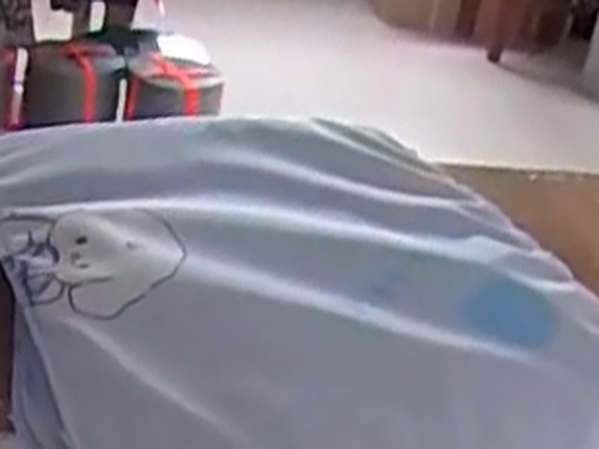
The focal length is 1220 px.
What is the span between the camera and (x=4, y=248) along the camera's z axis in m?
0.709

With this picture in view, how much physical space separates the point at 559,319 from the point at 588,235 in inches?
9.93

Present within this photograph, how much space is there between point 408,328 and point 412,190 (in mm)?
147

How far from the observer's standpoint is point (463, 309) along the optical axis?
0.715 m

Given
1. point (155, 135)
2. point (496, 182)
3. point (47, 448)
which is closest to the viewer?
point (47, 448)

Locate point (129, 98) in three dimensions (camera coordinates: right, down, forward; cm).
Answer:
(-28.5, -21.1, 203.3)

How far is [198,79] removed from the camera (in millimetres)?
2046

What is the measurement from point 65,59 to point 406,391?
1397mm

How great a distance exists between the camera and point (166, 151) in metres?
0.841

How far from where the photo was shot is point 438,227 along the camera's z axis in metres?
0.780

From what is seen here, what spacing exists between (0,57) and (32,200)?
1477mm

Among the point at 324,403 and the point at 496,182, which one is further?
the point at 496,182

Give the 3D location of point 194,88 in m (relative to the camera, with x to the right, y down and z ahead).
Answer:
(-0.176, -0.226, 2.029)

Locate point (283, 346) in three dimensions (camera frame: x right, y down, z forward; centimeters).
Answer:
(-0.8, 6.4, 64.2)

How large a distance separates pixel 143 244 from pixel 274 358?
12.5 centimetres

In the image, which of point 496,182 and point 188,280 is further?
point 496,182

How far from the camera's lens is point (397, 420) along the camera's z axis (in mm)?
609

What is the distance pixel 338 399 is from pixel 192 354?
0.079 m

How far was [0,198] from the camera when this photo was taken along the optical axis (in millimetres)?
771

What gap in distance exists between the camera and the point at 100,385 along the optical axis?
64.6 cm

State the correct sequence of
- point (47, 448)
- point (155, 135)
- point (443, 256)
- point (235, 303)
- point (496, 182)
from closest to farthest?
point (47, 448)
point (235, 303)
point (443, 256)
point (155, 135)
point (496, 182)

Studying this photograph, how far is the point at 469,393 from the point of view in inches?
25.37
